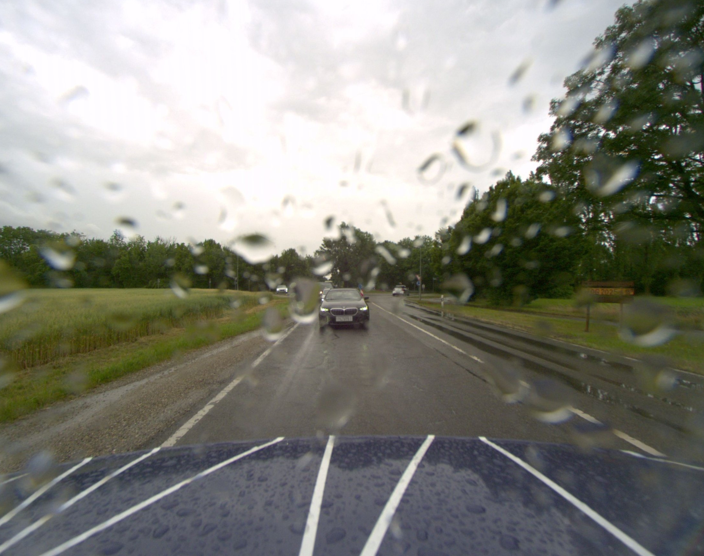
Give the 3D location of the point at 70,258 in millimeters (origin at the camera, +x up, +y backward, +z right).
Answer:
(4435, -61288, -62855)

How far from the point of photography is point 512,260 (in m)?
22.1

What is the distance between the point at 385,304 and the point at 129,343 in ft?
65.0

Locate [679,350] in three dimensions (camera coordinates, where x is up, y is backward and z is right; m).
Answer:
(-1.96, -8.38, 8.72)

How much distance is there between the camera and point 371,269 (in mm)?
51027

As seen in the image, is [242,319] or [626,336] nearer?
[626,336]

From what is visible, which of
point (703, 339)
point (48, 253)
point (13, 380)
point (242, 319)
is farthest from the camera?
point (48, 253)

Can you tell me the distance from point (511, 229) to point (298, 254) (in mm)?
55335

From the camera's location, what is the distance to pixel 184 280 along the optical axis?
64289 mm

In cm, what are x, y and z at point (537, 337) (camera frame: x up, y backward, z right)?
(-199, -1002, 607)

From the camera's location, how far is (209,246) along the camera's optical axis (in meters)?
63.6

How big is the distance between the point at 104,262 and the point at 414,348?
81552mm

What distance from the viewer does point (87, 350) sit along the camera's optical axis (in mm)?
7520

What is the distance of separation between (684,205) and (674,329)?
6265mm

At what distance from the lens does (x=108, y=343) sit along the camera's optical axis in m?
8.28

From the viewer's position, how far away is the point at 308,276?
2851 inches

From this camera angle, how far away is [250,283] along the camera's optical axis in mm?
67402

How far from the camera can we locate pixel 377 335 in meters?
9.81

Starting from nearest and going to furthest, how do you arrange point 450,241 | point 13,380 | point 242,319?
point 13,380 → point 242,319 → point 450,241

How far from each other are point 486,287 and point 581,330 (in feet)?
53.7

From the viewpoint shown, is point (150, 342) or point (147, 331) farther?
point (147, 331)

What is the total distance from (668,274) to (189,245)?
348ft

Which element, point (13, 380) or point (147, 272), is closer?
point (13, 380)
